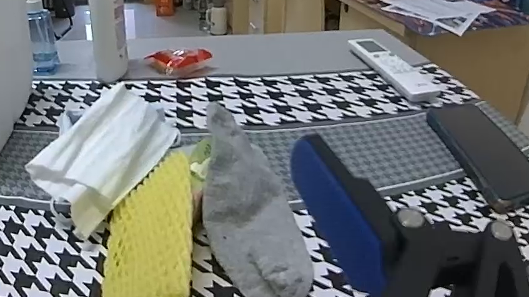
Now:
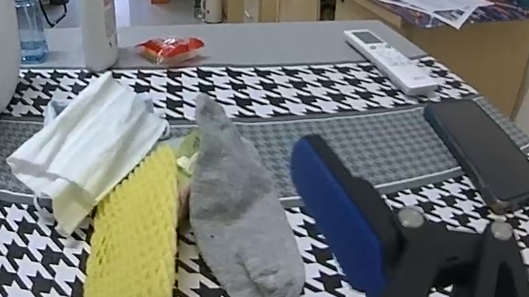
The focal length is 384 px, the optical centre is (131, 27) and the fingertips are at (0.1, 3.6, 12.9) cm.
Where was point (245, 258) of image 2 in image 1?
[256, 257]
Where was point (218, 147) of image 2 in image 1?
[229, 153]
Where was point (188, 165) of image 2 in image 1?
[201, 170]
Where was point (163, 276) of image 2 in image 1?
[180, 272]
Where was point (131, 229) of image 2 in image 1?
[148, 231]
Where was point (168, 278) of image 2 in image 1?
[185, 275]
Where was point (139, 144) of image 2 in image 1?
[152, 151]
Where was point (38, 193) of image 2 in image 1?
[56, 198]
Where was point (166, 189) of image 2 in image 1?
[181, 193]
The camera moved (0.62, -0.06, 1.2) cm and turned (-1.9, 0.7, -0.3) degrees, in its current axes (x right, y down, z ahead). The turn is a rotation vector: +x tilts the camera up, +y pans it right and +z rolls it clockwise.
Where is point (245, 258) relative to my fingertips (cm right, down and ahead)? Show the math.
Match in image 1: (256, 257)
Lens distortion: too large to triangulate
Depth by eye ≈ 18.1 cm
Right of the camera ≈ 6.4 cm
Down from the camera ≈ 13.0 cm
From the fingertips = (right, down, depth) − fingertips = (6.4, 13.0, 18.1) − (0.1, 3.6, 12.9) = (6.3, 9.4, 5.2) cm
Would closing now pinch that exact spot? no
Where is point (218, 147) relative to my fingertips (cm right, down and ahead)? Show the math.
Match in image 1: (229, 153)
Lens distortion: small
With the camera's turn undone = (229, 153) rotated by (1.9, -0.7, 0.3) degrees = (222, 139)
Shift in y = 139 − 147 = -8 px, too small to triangulate
Depth by eye ≈ 23.9 cm
Right of the camera ≈ 5.7 cm
Down from the camera ≈ 7.9 cm
From the fingertips = (right, down, depth) − fingertips = (5.7, 7.9, 23.9) − (0.1, 3.6, 12.9) = (5.6, 4.3, 11.0) cm
Would closing now pinch that exact spot? no
